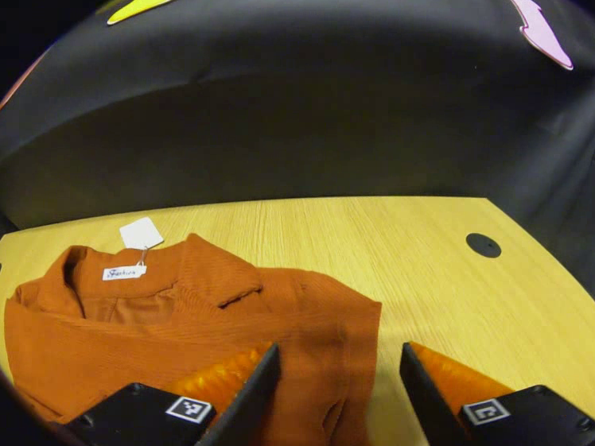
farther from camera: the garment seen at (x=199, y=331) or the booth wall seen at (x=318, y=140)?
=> the booth wall
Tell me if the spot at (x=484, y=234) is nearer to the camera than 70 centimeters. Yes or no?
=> yes
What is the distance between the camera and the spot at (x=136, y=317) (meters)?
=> roughly 0.185 meters
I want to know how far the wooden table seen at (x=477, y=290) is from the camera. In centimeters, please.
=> roughly 21.2 centimeters
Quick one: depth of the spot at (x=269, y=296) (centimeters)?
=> roughly 21.0 centimeters
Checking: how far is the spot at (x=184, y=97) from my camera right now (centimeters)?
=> roughly 23.5 centimeters
